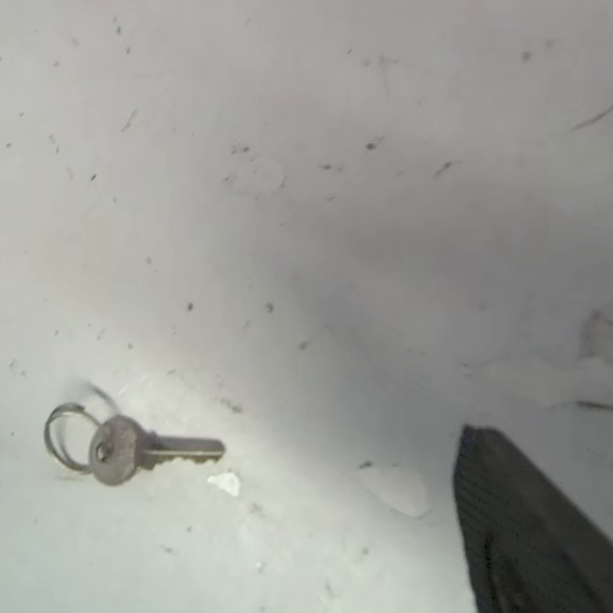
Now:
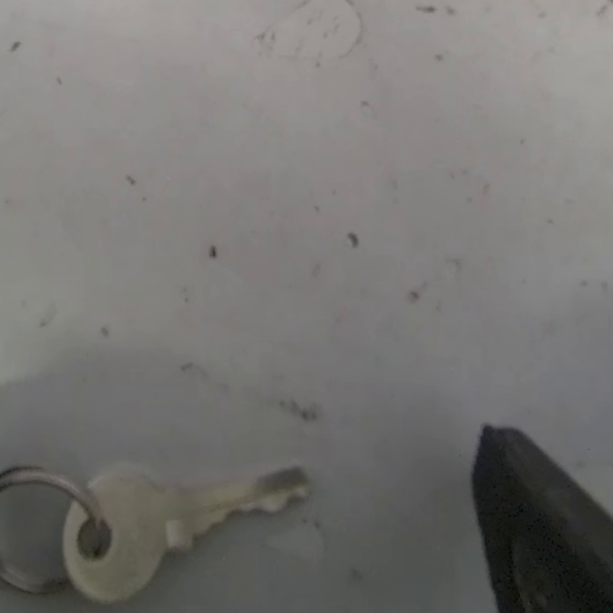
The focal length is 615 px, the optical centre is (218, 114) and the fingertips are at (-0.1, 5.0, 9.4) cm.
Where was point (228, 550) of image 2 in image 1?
[180, 477]
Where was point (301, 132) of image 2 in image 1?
[244, 239]
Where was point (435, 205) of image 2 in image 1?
[320, 292]
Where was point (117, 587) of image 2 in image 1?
[113, 479]
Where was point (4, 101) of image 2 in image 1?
[86, 209]
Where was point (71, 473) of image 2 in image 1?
[98, 413]
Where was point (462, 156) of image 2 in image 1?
[339, 262]
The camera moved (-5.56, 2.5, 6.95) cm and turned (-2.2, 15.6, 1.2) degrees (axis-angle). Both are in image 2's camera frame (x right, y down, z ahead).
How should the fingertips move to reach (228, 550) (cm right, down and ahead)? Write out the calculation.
Match in image 1: (180, 477)
Lens distortion: small
Without the rotation = (180, 477) rotated by (2.2, -15.6, -1.2) degrees = (15, 467)
Disparity in x = 15 - 228 = -213 px
Pixels from centre = 15 - 218 = -203 px
Depth = (focal length * move right - pixels from centre * move ahead) / disparity = (615 * (-5.56) - (-203) * 6.95) / (-213) = (-3419.4 - (-1410.85)) / (-213) = -2008.55 / (-213) = 9.4 cm
Right of the camera ~ 0.2 cm
Down from the camera ~ 6.3 cm
Offset = (right, down, depth) - fingertips = (0.2, 6.3, 9.4) - (-0.1, 5.0, 9.4) = (0.3, 1.3, 0.0) cm
Would the fingertips close on that exact spot? maybe
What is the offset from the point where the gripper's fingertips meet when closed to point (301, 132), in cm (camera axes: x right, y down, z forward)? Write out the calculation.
Match in image 1: (244, 239)
Lens distortion: small
Without the rotation = (244, 239) rotated by (2.2, -15.6, -1.2) degrees = (77, 219)
Disparity in x = 77 - 301 = -224 px
Pixels from centre = 77 - 218 = -141 px
Depth = (focal length * move right - pixels from centre * move ahead) / disparity = (615 * (-5.56) - (-141) * 6.95) / (-224) = (-3419.4 - (-979.95)) / (-224) = -2439.45 / (-224) = 10.9 cm
Right of the camera = (x - centre x) * depth / focal length = (301 - 218) * 10.9 / 615 = 1.5 cm
Down from the camera = (y - centre y) * depth / focal length = (132 - 114) * 10.9 / 615 = 0.3 cm
Offset = (right, down, depth) - fingertips = (1.5, 0.3, 10.9) - (-0.1, 5.0, 9.4) = (1.6, -4.7, 1.5) cm
Would the fingertips close on that exact spot? no
